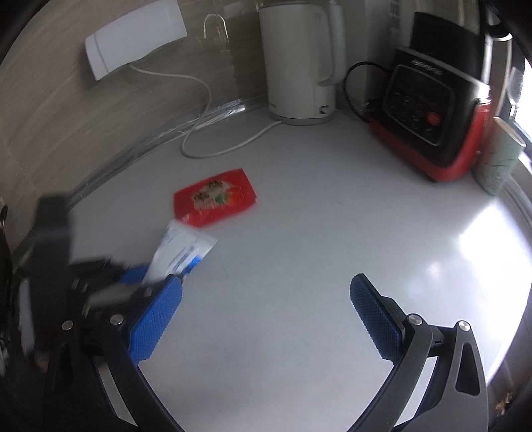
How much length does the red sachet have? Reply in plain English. It's about 4.4 inches long.
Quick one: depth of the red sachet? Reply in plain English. Estimated at 10.4 inches.
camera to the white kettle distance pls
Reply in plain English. It's 10.0 inches away.
